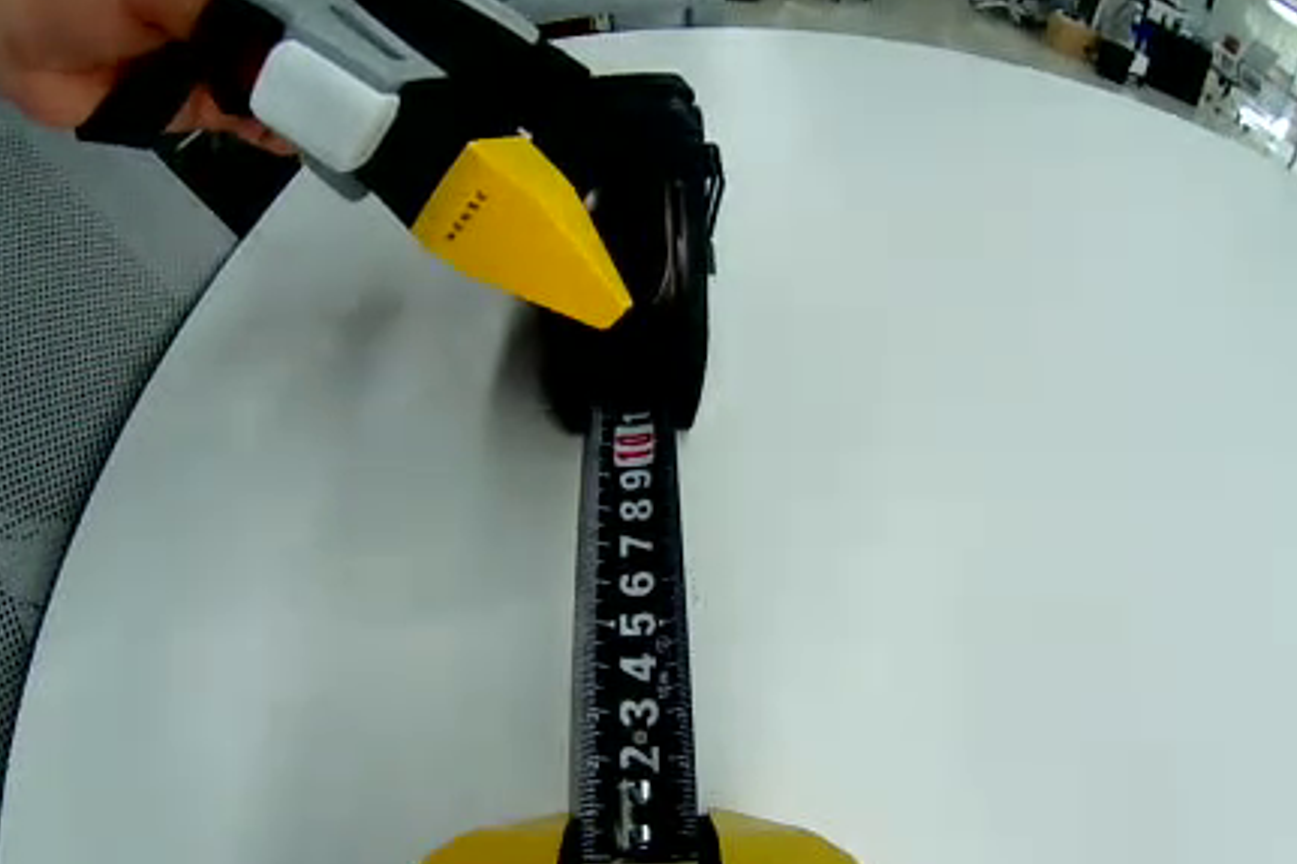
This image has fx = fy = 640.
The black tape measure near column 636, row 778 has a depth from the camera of 11.4 cm.
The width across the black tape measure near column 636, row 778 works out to 2.3 cm.
